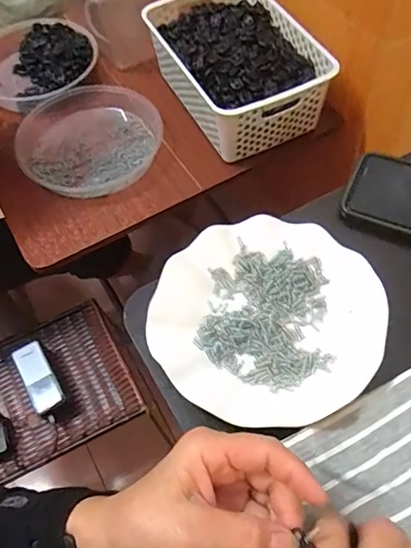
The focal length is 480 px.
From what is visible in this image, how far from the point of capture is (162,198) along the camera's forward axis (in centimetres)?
77.1

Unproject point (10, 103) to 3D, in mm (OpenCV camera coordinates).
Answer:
(-343, -296, 880)

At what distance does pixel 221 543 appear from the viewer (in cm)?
24.3

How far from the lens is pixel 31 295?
1.037 metres

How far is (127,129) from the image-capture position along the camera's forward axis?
852 millimetres

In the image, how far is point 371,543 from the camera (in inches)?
10.38

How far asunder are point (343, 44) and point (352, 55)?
0.021m

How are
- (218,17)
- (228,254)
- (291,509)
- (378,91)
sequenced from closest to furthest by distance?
1. (291,509)
2. (228,254)
3. (378,91)
4. (218,17)

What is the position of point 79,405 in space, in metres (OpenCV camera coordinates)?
(-0.217, 0.229, 0.817)

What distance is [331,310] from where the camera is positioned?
0.401 meters

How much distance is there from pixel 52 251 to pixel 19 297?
0.362 m

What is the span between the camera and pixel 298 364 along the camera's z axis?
14.63 inches

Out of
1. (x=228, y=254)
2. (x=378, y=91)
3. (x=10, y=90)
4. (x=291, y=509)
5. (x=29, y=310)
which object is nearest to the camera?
(x=291, y=509)

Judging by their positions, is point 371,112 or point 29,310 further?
point 29,310

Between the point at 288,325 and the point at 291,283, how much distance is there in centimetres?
3.7

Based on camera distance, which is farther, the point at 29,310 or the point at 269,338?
the point at 29,310

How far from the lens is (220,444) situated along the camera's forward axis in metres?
0.268

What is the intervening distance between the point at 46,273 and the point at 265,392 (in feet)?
2.487

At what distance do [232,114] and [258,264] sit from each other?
1.186 ft

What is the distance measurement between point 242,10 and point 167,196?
14.80 inches

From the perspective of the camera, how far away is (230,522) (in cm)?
24.7

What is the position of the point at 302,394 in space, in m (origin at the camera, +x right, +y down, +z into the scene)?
(0.073, 0.092, 0.355)

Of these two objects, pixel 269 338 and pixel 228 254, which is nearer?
pixel 269 338
